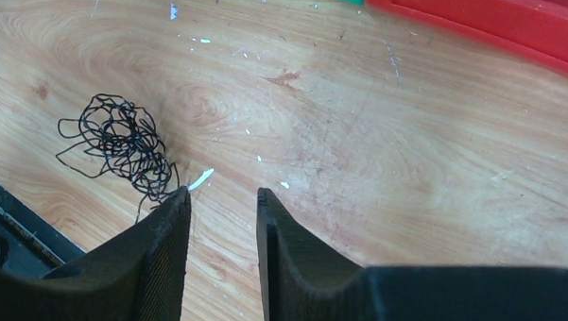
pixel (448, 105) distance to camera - 237mm
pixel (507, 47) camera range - 198mm
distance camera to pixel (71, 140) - 362mm
